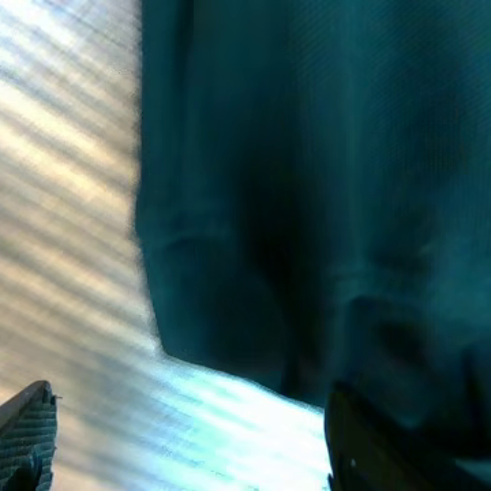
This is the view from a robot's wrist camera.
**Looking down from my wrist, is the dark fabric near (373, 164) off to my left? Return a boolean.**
false

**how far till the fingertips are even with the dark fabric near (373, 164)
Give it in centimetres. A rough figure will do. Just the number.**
4

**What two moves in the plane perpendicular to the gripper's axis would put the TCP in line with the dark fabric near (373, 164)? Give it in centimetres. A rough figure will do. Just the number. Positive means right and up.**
[5, 4]

